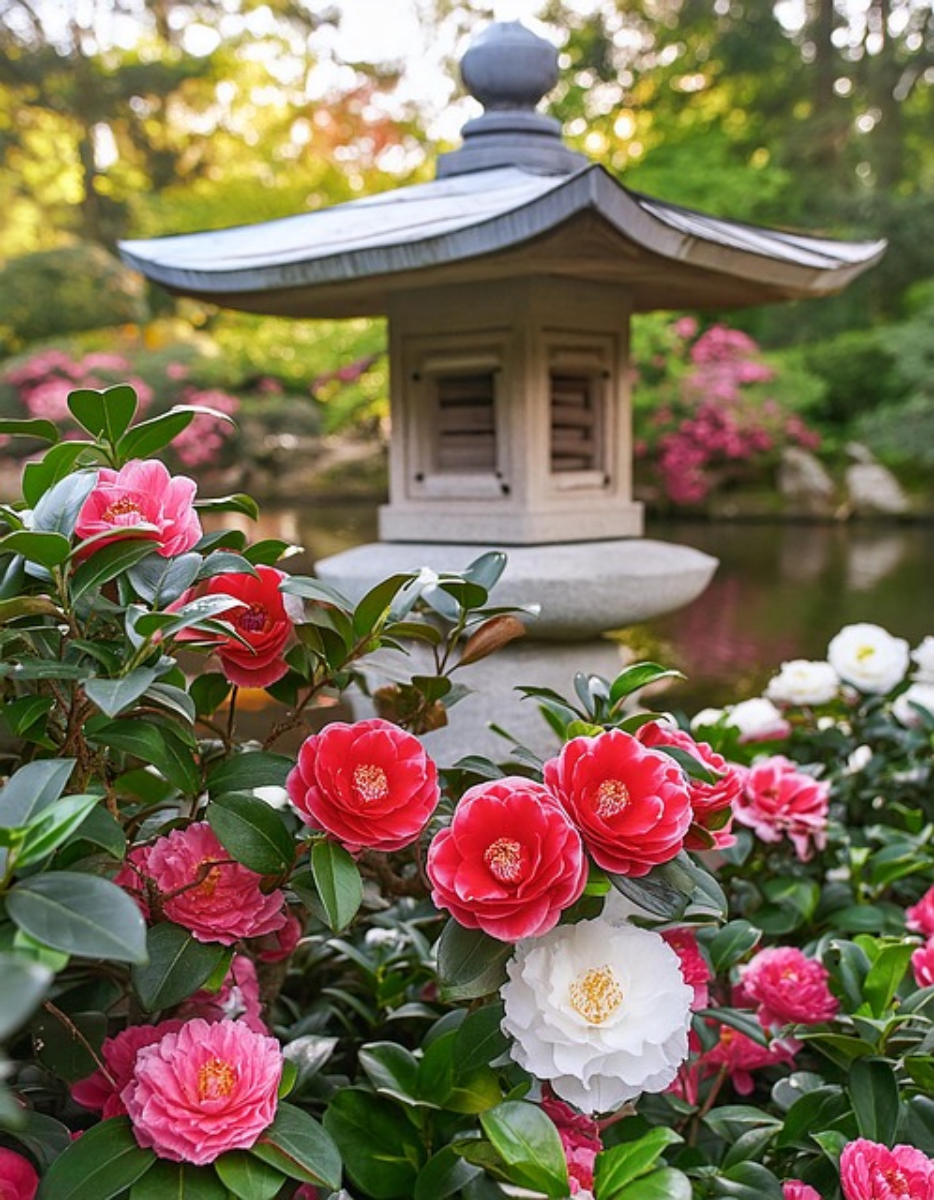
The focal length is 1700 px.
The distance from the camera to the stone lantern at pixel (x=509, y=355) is 2.15 metres.
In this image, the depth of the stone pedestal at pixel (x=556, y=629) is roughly 2.14 metres.
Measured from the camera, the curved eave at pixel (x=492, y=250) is 1.90 metres away.
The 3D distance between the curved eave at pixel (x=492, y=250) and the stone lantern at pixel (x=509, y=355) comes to 0.26 metres.
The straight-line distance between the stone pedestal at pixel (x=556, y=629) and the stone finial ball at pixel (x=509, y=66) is 0.72 metres.
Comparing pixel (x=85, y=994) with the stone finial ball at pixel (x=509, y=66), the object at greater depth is the stone finial ball at pixel (x=509, y=66).
